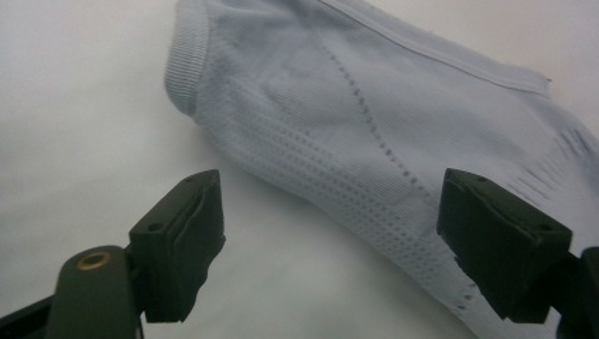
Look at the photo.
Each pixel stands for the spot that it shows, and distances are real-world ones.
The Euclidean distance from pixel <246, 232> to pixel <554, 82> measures 29.5 cm.
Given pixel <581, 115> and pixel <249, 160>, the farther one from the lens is pixel <581, 115>.
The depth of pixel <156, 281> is 6.6 cm.
